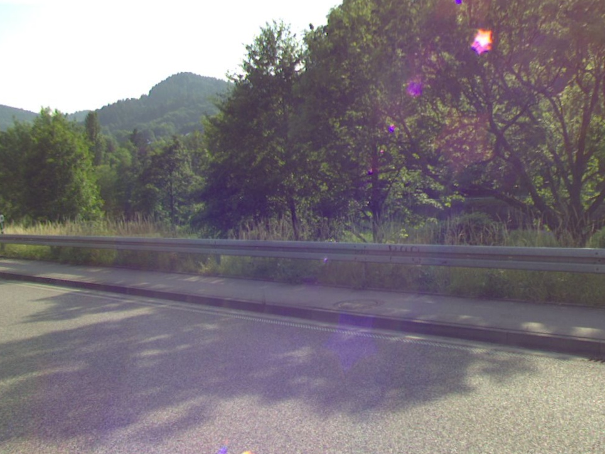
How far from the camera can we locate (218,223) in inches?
1107

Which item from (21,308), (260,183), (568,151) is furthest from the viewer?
(568,151)

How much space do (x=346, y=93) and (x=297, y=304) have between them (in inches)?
576

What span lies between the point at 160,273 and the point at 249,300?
479 centimetres

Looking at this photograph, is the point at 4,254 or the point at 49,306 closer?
the point at 49,306

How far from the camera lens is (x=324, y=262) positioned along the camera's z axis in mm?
11359

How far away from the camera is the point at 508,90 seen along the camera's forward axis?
76.7 feet

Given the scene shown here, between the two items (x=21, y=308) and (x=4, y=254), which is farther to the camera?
(x=4, y=254)

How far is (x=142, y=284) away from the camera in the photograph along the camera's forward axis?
13.0 metres

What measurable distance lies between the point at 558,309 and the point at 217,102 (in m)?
22.0

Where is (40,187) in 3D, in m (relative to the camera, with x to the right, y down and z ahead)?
(-26.09, -3.87, 64.21)

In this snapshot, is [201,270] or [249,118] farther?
[249,118]

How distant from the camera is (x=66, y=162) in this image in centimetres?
6751

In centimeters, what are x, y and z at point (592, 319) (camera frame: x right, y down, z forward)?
(342, 105, 720)

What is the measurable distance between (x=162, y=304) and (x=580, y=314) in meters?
6.82

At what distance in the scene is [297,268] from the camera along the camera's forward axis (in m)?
11.9

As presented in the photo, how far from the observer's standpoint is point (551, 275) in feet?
28.6

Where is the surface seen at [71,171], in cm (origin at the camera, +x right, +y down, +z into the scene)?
(-2354, -561, 6562)

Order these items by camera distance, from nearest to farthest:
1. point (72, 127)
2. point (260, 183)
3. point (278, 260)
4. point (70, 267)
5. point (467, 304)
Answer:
point (467, 304), point (278, 260), point (70, 267), point (260, 183), point (72, 127)

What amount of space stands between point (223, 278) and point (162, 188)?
122 feet

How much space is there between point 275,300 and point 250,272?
2.53 m

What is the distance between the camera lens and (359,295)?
388 inches

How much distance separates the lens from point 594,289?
8069 millimetres
